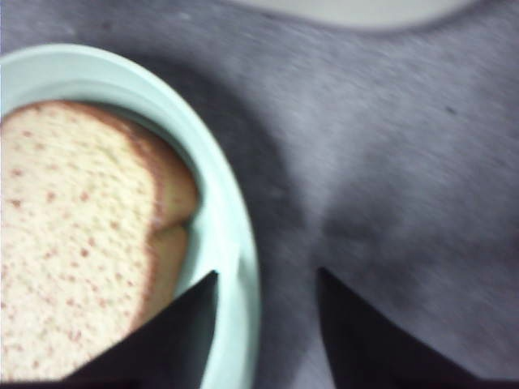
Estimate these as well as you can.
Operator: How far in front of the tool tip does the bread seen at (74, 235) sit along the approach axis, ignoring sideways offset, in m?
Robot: 0.023
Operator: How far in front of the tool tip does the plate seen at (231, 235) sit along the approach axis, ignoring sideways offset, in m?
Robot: 0.016
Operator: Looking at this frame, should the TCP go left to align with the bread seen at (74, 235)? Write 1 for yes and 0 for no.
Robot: 1
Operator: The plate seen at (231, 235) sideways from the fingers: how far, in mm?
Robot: left 14
